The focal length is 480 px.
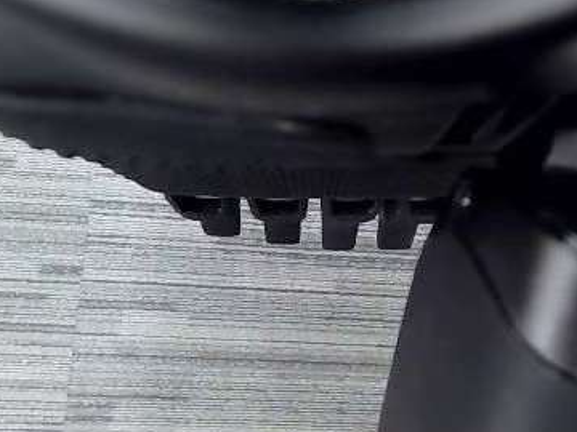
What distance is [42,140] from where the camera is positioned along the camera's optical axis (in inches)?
2.64

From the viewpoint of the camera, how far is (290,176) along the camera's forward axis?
0.249 ft

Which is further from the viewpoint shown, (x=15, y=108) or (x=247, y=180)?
(x=247, y=180)

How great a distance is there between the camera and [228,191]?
9.0 centimetres

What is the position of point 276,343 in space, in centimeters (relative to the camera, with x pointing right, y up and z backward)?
(-1.5, -15.0, -54.9)

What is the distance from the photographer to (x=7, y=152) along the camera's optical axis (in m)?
0.567

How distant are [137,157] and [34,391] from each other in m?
0.555

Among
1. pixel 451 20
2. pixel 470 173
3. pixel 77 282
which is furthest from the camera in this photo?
pixel 77 282

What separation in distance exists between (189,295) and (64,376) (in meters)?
0.160

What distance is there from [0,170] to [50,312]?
0.167 meters

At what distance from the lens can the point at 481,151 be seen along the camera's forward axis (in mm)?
60

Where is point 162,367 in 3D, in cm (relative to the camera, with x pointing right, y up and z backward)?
(-14.3, -17.2, -53.7)

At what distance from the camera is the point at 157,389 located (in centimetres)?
53.1

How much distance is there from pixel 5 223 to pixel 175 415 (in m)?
0.283

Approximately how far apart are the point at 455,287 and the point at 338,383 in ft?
1.688

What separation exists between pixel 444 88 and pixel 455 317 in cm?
2.9

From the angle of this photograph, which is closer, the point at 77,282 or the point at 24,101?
the point at 24,101

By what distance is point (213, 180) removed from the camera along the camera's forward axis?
8.2 centimetres

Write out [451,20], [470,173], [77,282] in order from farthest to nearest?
1. [77,282]
2. [470,173]
3. [451,20]

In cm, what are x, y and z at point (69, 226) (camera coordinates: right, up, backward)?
(-24.5, -1.4, -55.7)

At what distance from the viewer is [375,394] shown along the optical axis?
0.536 m

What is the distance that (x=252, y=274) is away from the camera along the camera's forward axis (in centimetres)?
56.7

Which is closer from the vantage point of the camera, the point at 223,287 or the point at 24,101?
the point at 24,101
